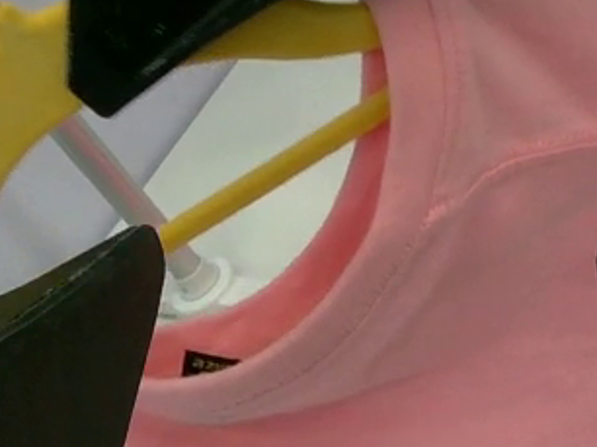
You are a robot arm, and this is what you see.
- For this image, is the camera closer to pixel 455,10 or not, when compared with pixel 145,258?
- no
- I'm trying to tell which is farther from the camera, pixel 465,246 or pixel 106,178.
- pixel 106,178
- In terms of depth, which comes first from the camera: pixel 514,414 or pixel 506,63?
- pixel 506,63
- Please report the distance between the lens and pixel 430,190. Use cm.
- 18.5 cm
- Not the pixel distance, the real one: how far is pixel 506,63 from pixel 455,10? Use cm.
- 2.0 cm
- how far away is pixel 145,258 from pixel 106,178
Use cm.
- 40.8 cm
